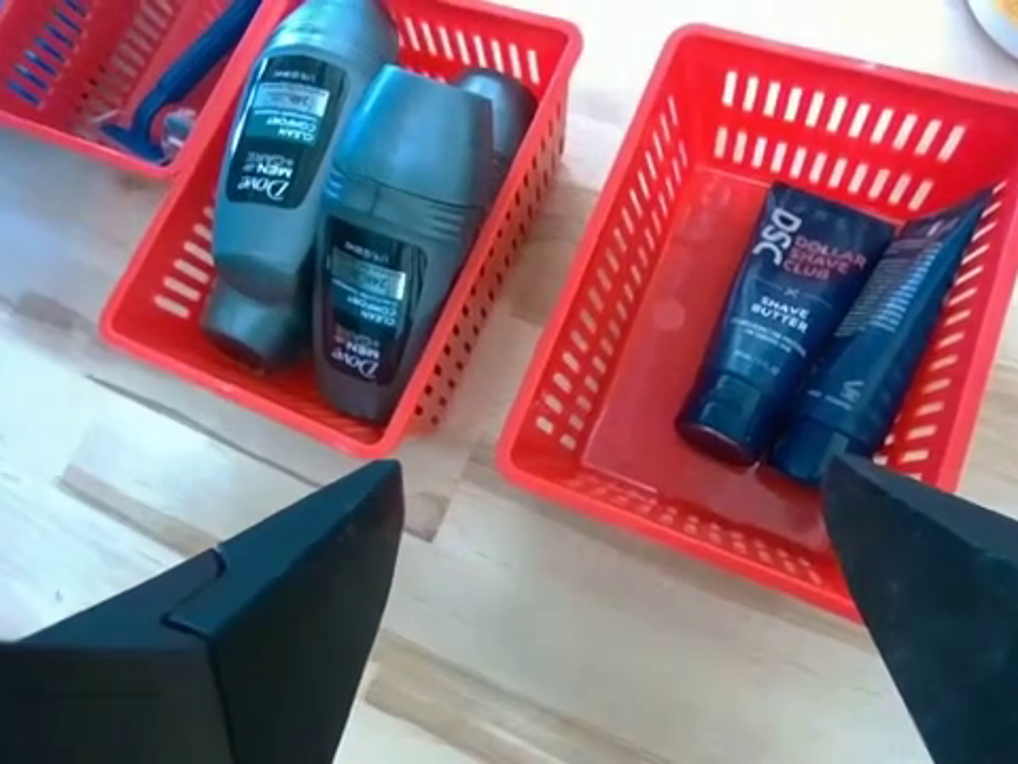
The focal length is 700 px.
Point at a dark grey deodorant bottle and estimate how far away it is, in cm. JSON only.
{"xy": [406, 198], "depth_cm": 19.1}
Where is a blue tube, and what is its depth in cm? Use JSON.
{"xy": [868, 368], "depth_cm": 20.6}
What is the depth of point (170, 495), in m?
0.27
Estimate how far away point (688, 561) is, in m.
0.23
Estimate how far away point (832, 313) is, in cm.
22.7
